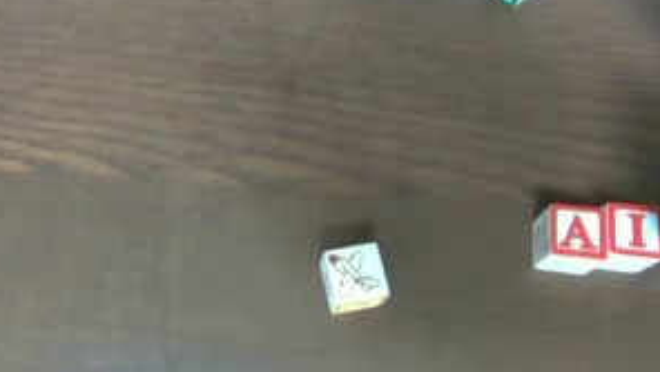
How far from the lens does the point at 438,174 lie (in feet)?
1.51

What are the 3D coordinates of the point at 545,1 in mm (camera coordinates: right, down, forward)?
(138, -122, 511)

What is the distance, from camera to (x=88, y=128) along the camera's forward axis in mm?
452

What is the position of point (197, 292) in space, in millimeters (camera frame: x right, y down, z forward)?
(-79, 63, 419)

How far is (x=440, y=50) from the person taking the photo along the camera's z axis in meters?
0.49

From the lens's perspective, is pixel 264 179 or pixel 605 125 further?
pixel 605 125

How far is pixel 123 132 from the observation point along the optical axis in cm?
45.2

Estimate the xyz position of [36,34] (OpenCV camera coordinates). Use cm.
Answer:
(-20.1, -10.4, 47.4)

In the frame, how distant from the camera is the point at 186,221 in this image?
0.43 m

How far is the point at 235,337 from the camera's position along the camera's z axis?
0.41m

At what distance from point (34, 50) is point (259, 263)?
0.702 ft

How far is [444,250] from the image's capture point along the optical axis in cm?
44.2

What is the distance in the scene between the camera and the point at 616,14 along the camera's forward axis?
0.51 meters

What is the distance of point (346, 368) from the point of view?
0.41m

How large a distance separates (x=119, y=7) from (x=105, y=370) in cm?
24.6

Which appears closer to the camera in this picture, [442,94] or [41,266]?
[41,266]

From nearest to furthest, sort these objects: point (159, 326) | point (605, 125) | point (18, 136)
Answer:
point (159, 326) → point (18, 136) → point (605, 125)

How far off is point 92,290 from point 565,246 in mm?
267

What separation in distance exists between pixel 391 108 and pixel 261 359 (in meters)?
0.18

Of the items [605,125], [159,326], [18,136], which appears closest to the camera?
[159,326]

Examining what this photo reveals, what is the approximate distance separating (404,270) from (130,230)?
16.5 centimetres

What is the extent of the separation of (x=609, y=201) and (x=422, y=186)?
0.359ft

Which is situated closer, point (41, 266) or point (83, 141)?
point (41, 266)
